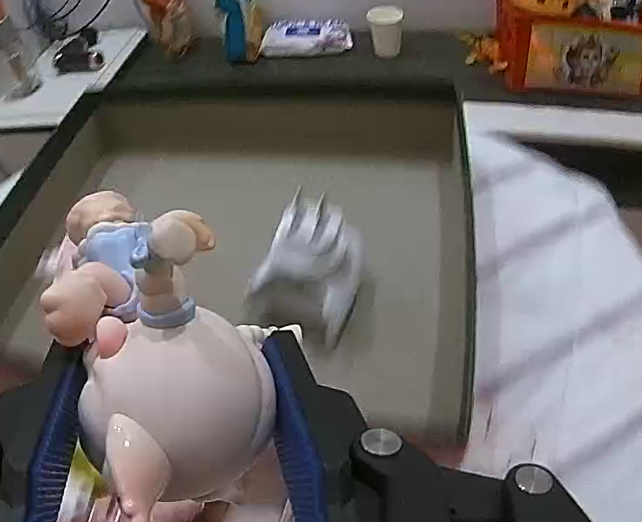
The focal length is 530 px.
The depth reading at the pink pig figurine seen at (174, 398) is 9.0cm.
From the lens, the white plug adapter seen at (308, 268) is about 26.0cm away.
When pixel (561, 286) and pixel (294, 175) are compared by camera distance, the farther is pixel (294, 175).
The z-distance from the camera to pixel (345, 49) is 106.5cm.
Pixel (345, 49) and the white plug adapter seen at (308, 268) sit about 92.0cm from each other.
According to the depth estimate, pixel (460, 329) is 24.2cm from the camera.
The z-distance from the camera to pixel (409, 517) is 6.8cm.
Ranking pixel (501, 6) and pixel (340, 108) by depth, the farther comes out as pixel (501, 6).
